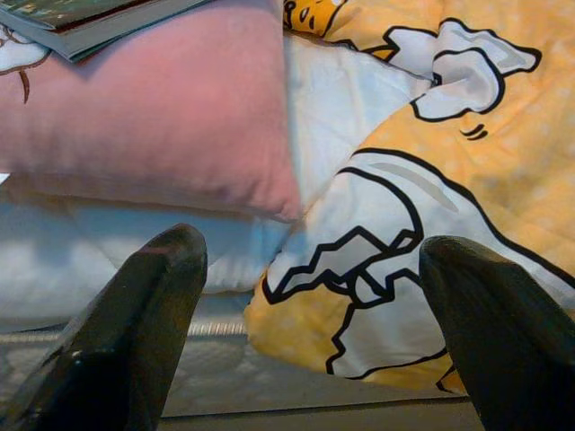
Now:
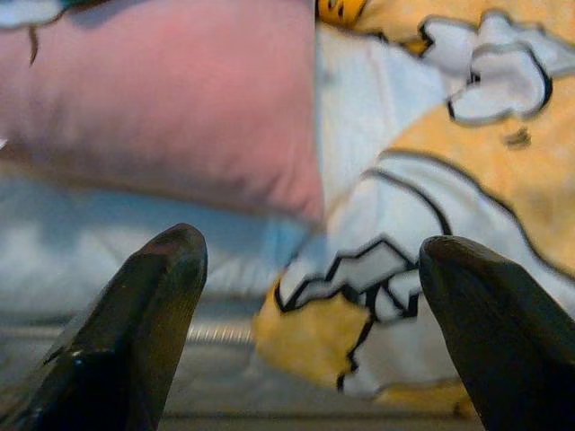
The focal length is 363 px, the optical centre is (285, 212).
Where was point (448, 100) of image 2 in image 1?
[413, 100]
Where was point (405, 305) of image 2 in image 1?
[383, 289]
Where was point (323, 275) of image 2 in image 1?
[306, 266]
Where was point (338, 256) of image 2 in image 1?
[318, 248]
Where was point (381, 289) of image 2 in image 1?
[360, 276]
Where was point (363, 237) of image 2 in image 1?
[340, 230]
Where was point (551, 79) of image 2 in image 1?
[503, 78]
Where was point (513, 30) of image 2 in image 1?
[468, 37]
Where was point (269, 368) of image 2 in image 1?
[263, 361]
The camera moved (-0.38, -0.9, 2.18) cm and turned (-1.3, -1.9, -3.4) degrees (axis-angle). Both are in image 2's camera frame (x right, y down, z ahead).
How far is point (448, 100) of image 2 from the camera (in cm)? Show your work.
Same point in image 1: (413, 100)
Lens distortion: small
Corrected for the turn = (413, 100) rotated by (1.3, 1.9, 3.4) degrees = (434, 98)
Shift in x = 434 - 448 = -14 px
Pixels from centre = 434 - 285 = 149 px
Depth = (focal length * move right - pixels from centre * move ahead) / shift = (363 * (-0.38) - 149 * 2.18) / (-14) = (-137.94 - 324.82) / (-14) = -462.76 / (-14) = 33.1 cm
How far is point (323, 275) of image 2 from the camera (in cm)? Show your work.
Same point in image 1: (306, 266)
Lens distortion: small
Corrected for the turn = (306, 266) rotated by (1.3, 1.9, 3.4) degrees = (315, 259)
Shift in y = 259 - 275 = -16 px
Pixels from centre = 259 - 212 = 47 px
Depth = (focal length * move down - pixels from centre * move ahead) / shift = (363 * (-0.9) - 47 * 2.18) / (-16) = (-326.7 - 102.46) / (-16) = -429.16 / (-16) = 26.8 cm
